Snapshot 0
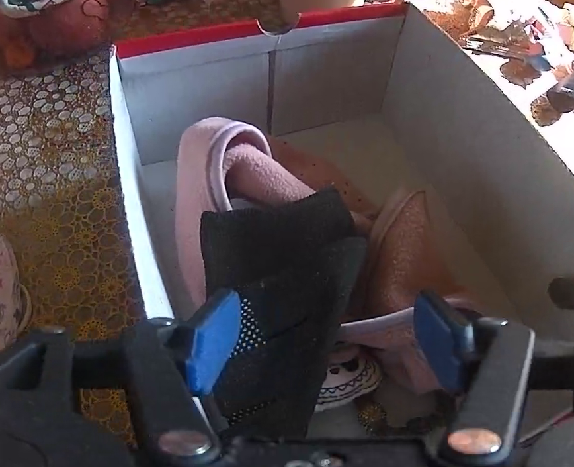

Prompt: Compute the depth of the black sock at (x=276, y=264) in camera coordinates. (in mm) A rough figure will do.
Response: 248 mm

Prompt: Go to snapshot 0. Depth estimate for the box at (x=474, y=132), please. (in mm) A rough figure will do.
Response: 287 mm

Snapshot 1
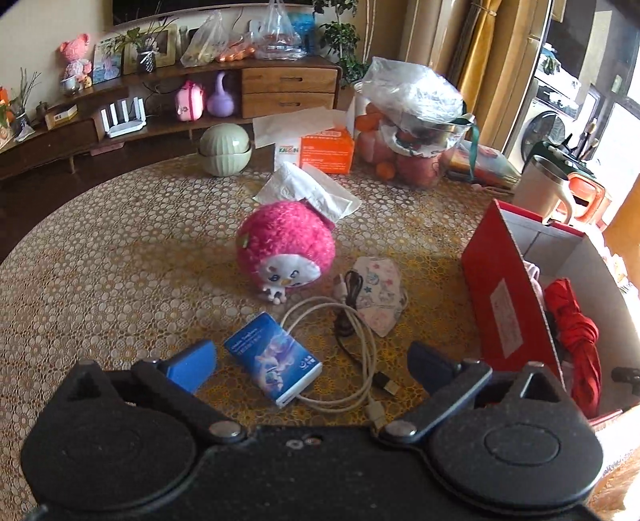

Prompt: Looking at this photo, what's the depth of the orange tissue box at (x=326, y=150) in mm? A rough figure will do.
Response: 459 mm

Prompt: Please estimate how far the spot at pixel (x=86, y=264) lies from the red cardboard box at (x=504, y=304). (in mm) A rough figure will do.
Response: 520 mm

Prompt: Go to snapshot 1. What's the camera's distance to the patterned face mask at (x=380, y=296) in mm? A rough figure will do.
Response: 332 mm

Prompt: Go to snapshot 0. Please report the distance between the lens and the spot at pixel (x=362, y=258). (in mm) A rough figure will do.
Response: 243 mm

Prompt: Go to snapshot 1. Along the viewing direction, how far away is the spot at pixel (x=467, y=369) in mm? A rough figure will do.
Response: 87 mm

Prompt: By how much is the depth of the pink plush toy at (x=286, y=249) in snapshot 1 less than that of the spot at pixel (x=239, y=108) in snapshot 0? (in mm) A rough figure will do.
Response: 66 mm

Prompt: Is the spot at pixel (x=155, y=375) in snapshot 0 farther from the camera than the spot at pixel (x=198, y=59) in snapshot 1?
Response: No

